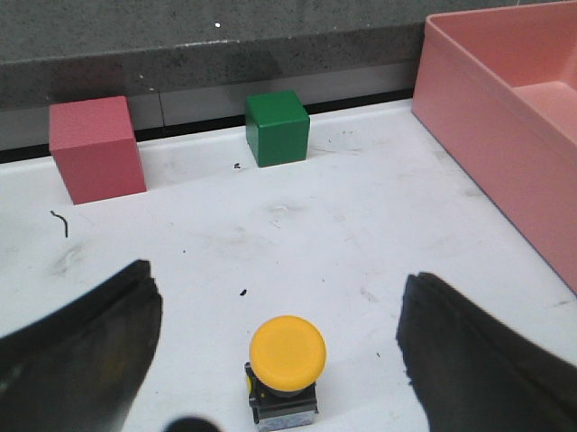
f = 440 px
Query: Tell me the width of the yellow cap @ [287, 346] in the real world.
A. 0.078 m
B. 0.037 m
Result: B. 0.037 m
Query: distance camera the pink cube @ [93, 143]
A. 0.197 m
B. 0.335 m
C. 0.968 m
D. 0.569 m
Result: B. 0.335 m
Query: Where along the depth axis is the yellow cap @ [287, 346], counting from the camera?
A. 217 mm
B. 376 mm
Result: A. 217 mm
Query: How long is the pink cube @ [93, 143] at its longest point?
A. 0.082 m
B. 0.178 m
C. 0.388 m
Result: A. 0.082 m
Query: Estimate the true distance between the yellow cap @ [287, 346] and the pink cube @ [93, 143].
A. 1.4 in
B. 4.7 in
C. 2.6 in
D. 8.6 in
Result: D. 8.6 in
